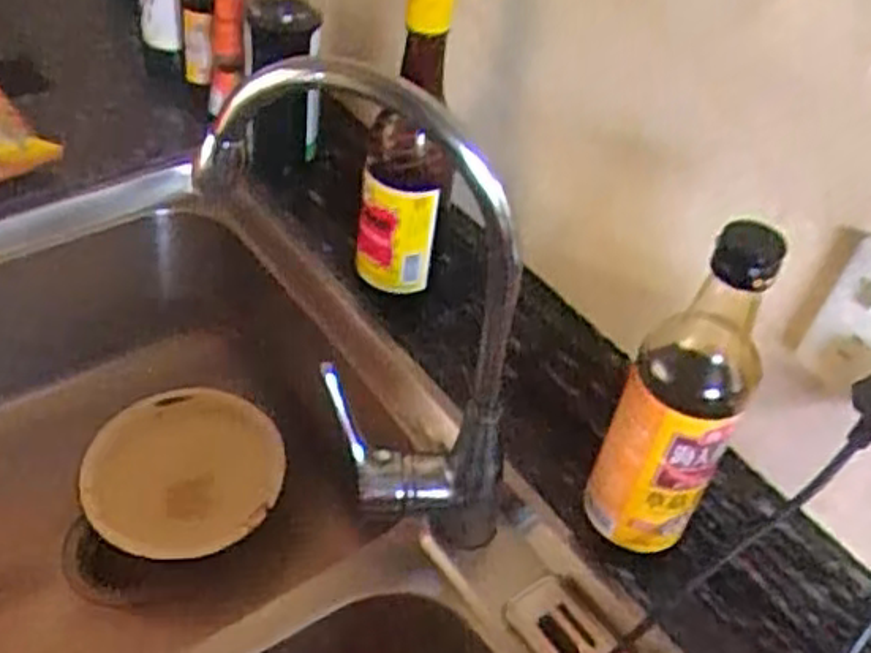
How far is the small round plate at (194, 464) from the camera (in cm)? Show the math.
Edges: (78, 471), (286, 471)
Actual span: about 18.3 cm
Span in the image = 286 - 78 = 208 px
Focal length: about 940 px
Depth = focal length * actual span / span in the image = 940 * 18.3 / 208 = 82.7 cm
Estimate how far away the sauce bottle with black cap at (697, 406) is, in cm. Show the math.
Edges: (769, 224), (611, 543)
Actual span: about 19.4 cm
Span in the image = sqrt((769 - 611)^2 + (543 - 224)^2) = 356 px
Depth = focal length * actual span / span in the image = 940 * 19.4 / 356 = 51.2 cm
